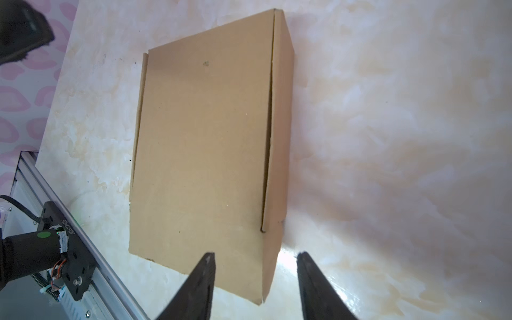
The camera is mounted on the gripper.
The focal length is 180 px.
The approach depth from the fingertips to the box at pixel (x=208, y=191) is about 5.8 cm.
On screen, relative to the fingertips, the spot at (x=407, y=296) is lower.
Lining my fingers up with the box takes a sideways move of 3.5 cm to the left.
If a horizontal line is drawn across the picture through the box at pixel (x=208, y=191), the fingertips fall below it.
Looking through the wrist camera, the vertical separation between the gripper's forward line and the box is 0.1 cm up.
